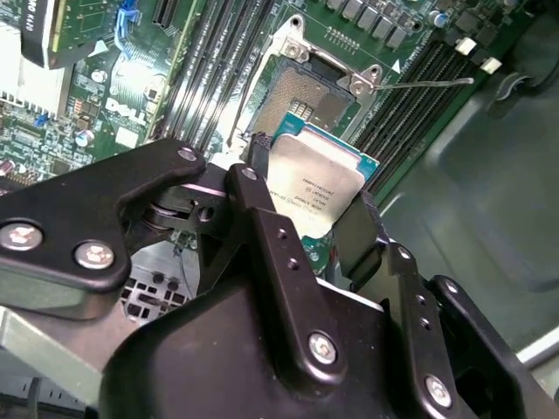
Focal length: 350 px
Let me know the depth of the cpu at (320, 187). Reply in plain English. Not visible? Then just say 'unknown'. It's roughly 14.8 centimetres from the lens.
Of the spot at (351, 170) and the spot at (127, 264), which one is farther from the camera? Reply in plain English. The more distant is the spot at (351, 170).
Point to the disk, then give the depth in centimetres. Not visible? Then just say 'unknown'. unknown
